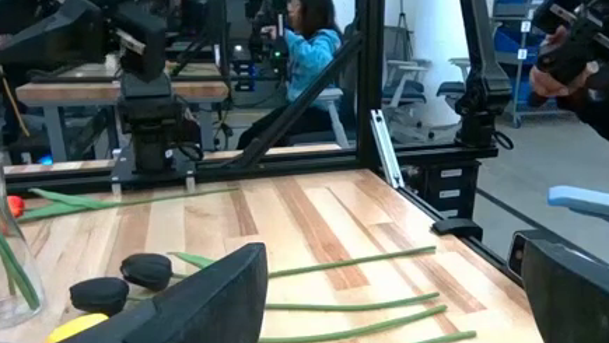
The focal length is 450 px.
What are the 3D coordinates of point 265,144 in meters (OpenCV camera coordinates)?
(-0.067, -0.047, 0.825)

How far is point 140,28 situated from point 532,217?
2.596m

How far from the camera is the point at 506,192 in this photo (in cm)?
292.4

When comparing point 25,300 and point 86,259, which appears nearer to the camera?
point 25,300

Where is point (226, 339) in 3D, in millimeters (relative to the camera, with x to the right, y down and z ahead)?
(-14, 30, 82)

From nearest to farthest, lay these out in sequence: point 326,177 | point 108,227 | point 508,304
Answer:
1. point 508,304
2. point 108,227
3. point 326,177

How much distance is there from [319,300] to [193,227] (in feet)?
0.826

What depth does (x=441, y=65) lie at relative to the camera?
12.402 feet

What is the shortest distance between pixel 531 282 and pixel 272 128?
739 mm

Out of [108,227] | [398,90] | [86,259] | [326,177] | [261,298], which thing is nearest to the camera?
[261,298]

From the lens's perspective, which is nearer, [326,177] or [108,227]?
[108,227]

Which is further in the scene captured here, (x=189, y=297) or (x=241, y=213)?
(x=241, y=213)

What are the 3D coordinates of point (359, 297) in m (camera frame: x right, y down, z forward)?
(0.057, 0.129, 0.459)

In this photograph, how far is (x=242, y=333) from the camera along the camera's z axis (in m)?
0.091

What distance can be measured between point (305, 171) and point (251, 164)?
101 mm

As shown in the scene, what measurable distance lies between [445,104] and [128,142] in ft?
9.972

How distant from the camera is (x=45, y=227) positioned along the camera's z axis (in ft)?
2.162

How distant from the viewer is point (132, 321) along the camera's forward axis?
0.229 feet

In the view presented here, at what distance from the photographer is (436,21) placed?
12.608 feet

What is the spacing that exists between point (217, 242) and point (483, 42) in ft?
1.964

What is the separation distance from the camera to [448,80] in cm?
375.2

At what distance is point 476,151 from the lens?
0.906 m

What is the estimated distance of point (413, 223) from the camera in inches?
24.77
